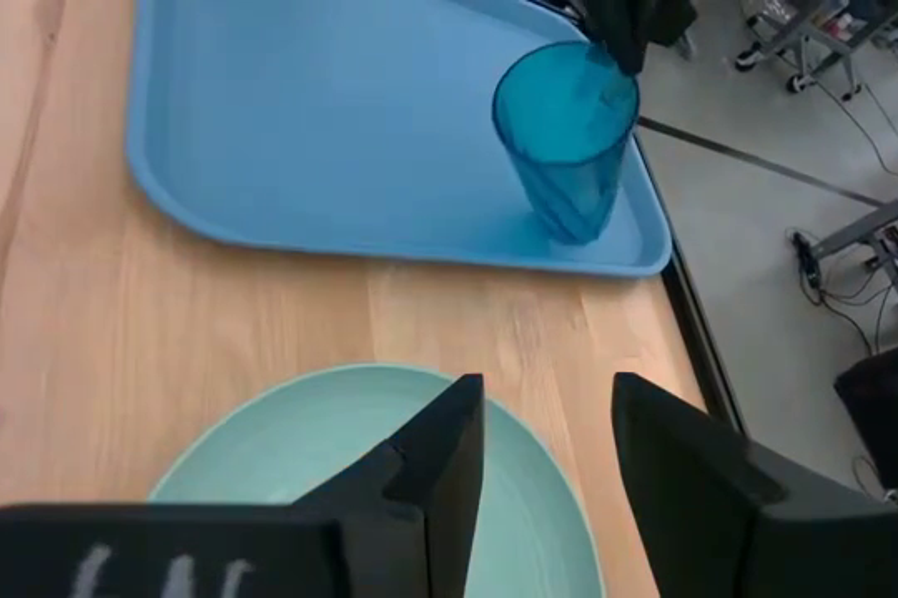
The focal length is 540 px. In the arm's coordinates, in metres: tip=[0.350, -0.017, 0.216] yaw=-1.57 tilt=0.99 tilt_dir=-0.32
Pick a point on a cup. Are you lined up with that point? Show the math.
Cup: pixel (567, 98)
Where the gripper would land if it went straight down: (327, 538)
Gap right in the image ≈ 0.096 m
Gap up in the image ≈ 0.272 m
Image right, in the arm's axes = (cos(yaw), sin(yaw)) = (cos(-1.57), sin(-1.57)) = (0.001, -1.000)
Image up, in the arm's axes = (-sin(yaw), cos(yaw)) = (1.000, 0.001)
Move = gap right × image right + gap up × image up = 0.096 × (0.001, -1.000) + 0.272 × (1.000, 0.001) = (0.272, -0.096) m
New position = tip + move = (0.350, -0.017) + (0.272, -0.096) = (0.622, -0.113) m
Distance to move = √(0.272² + (-0.096)²) = 0.288 m
Lined up (within 0.02 m)? 0.288 ≥ 0.02, so no
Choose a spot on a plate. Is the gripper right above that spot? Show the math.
Plate: pixel (301, 431)
Where the gripper would land if it went straight down: (327, 538)
Gap right in the image ≈ -0.024 m
Gap up in the image ≈ 0.049 m
Image right, in the arm's axes = (cos(yaw), sin(yaw)) = (cos(-1.57), sin(-1.57)) = (0.001, -1.000)
Image up, in the arm's axes = (-sin(yaw), cos(yaw)) = (1.000, 0.001)
Move = gap right × image right + gap up × image up = -0.024 × (0.001, -1.000) + 0.049 × (1.000, 0.001) = (0.049, 0.024) m
New position = tip + move = (0.350, -0.017) + (0.049, 0.024) = (0.399, 0.007) m
Distance to move = √(0.049² + 0.024²) = 0.055 m
Lined up (within 0.02 m)? 0.055 ≥ 0.02, so no
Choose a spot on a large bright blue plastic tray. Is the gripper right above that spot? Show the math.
Large bright blue plastic tray: pixel (313, 143)
Where the gripper would land if it went straight down: (327, 538)
Gap right in the image ≈ -0.054 m
Gap up in the image ≈ 0.255 m
Image right, in the arm's axes = (cos(yaw), sin(yaw)) = (cos(-1.57), sin(-1.57)) = (0.001, -1.000)
Image up, in the arm's axes = (-sin(yaw), cos(yaw)) = (1.000, 0.001)
Move = gap right × image right + gap up × image up = -0.054 × (0.001, -1.000) + 0.255 × (1.000, 0.001) = (0.255, 0.054) m
New position = tip + move = (0.350, -0.017) + (0.255, 0.054) = (0.605, 0.037) m
Distance to move = √(0.255² + 0.054²) = 0.261 m
Lined up (within 0.02 m)? 0.261 ≥ 0.02, so no
